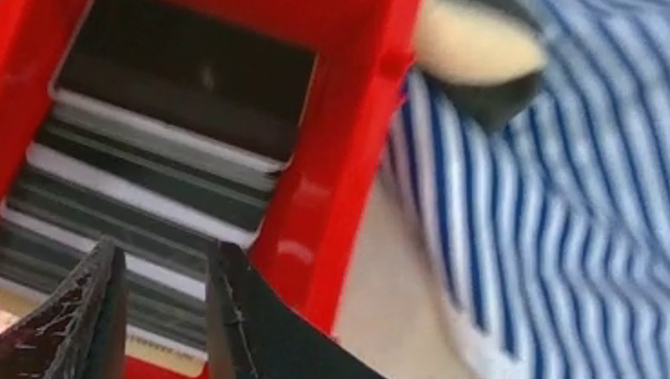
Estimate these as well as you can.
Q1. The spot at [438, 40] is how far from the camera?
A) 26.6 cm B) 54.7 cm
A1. A) 26.6 cm

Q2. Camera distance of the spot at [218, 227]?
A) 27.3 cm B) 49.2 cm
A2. A) 27.3 cm

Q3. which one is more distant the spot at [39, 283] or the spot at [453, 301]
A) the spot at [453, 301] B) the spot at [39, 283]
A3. A) the spot at [453, 301]

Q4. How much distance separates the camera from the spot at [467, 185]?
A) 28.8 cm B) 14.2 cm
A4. A) 28.8 cm

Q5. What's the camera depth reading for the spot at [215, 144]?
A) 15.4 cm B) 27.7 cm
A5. B) 27.7 cm

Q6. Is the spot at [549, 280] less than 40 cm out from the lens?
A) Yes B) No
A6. A) Yes

